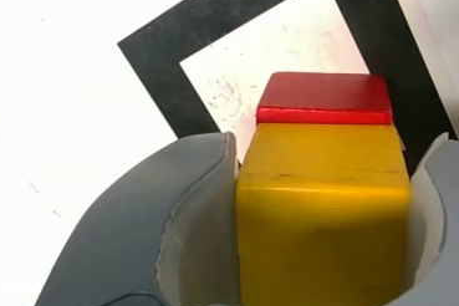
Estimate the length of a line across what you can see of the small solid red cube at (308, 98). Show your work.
Real span: about 3.9 cm
Endpoints: (261, 98), (388, 99)
Span in the image = sqrt((388 - 261)^2 + (99 - 98)^2) = 127 px
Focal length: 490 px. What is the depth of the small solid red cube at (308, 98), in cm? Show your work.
Distance = focal length * real span / span in the image = 490 * 3.9 / 127 = 15.0 cm
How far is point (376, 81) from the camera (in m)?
0.17
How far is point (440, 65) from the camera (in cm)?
17.0
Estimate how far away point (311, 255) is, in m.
0.12
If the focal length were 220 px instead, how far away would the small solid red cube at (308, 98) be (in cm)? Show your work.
Distance = focal length * real span / span in the image = 220 * 3.9 / 127 = 6.8 cm
